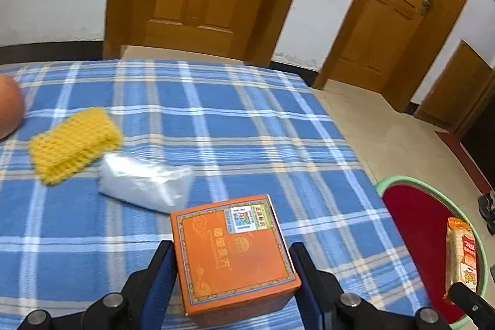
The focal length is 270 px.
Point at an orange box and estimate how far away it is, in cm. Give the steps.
Location: (235, 269)
Endpoints: (178, 272), (287, 249)
Apparent size = √((287 − 178)² + (272 − 249)²) = 111 px
Actual size ≈ 4.3 cm
Distance = focal length × actual size ÷ apparent size = 270 × 4.3 ÷ 111 = 10.5 cm
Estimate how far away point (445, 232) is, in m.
0.362
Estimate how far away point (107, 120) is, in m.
0.227
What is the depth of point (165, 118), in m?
0.272
